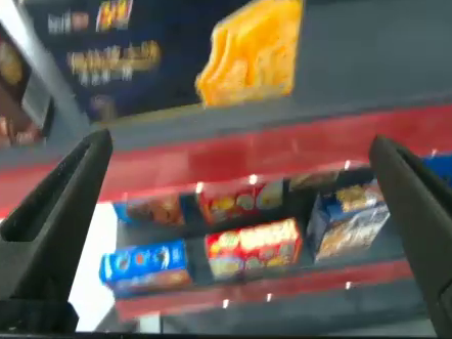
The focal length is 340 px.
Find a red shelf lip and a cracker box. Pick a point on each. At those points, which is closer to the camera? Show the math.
Red shelf lip: at (303, 147), depth ≈ 24.3 cm
Cracker box: at (244, 250), depth ≈ 49.1 cm
Compare the depths: 24.3 < 49.1
Answer: red shelf lip
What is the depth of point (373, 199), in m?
0.446
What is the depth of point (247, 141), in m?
0.237
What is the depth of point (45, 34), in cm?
18.6
